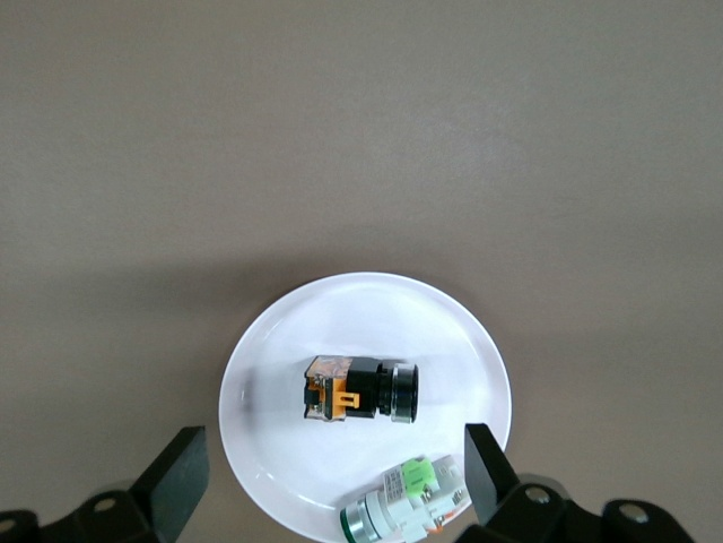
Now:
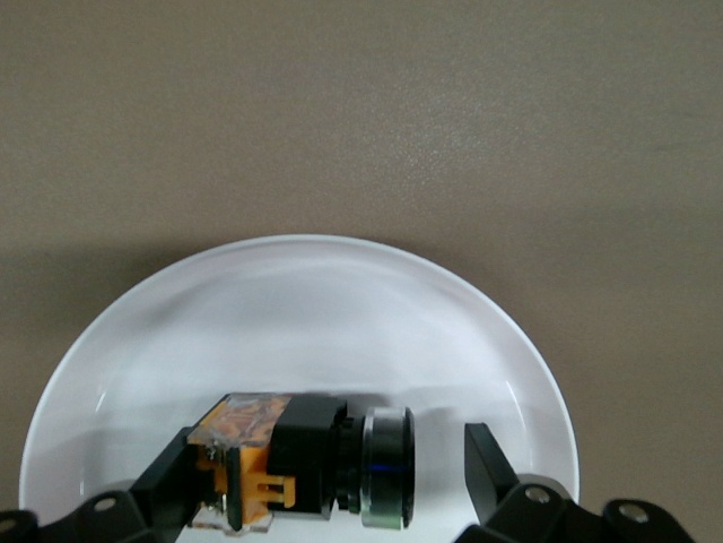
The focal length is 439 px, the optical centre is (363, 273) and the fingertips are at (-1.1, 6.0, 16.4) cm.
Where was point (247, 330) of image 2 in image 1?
[329, 321]
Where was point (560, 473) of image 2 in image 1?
[500, 398]
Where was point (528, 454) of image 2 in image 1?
[482, 385]
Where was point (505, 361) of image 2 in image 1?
[469, 335]
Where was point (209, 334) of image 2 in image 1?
[308, 323]
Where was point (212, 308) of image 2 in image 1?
[310, 310]
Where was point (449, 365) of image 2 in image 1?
[438, 339]
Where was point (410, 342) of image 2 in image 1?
[417, 327]
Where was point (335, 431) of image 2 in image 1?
[378, 374]
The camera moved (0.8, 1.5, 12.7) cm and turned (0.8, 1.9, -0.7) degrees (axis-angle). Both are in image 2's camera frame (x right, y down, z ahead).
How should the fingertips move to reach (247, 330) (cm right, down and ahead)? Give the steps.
Same point in image 1: (329, 321)
Lens distortion: small
With the camera's turn undone = (329, 321) rotated by (-0.8, -1.9, 0.7) degrees = (314, 327)
Parallax in x = 314 - 247 = 67 px
Pixels from centre = 314 - 363 = -49 px
Depth = (focal length * move right - pixels from centre * move ahead) / parallax = (439 * 0.8 - (-49) * 12.7) / 67 = (351.2 - (-622.3)) / 67 = 973.5 / 67 = 14.5 cm
Right of the camera = (x - centre x) * depth / focal length = (247 - 363) * 14.5 / 439 = -3.8 cm
Down from the camera = (y - centre y) * depth / focal length = (330 - 273) * 14.5 / 439 = 1.9 cm
Offset = (right, down, depth) - fingertips = (-3.8, 1.9, 14.5) - (-1.1, 6.0, 16.4) = (-2.7, -4.1, -1.9) cm
Would closing now pinch that exact spot? no
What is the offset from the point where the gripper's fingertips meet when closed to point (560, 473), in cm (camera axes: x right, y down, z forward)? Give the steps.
Same point in image 1: (500, 398)
Lens distortion: small
With the camera's turn undone = (500, 398) rotated by (-0.8, -1.9, 0.7) degrees = (483, 405)
Parallax in x = 483 - 560 = -77 px
Pixels from centre = 483 - 363 = 120 px
Depth = (focal length * move right - pixels from centre * move ahead) / parallax = (439 * 0.8 - 120 * 12.7) / (-77) = (351.2 - 1524) / (-77) = -1172.8 / (-77) = 15.2 cm
Right of the camera = (x - centre x) * depth / focal length = (560 - 363) * 15.2 / 439 = 6.8 cm
Down from the camera = (y - centre y) * depth / focal length = (473 - 273) * 15.2 / 439 = 6.9 cm
Offset = (right, down, depth) - fingertips = (6.8, 6.9, 15.2) - (-1.1, 6.0, 16.4) = (7.9, 0.9, -1.2) cm
Would closing now pinch that exact spot? no
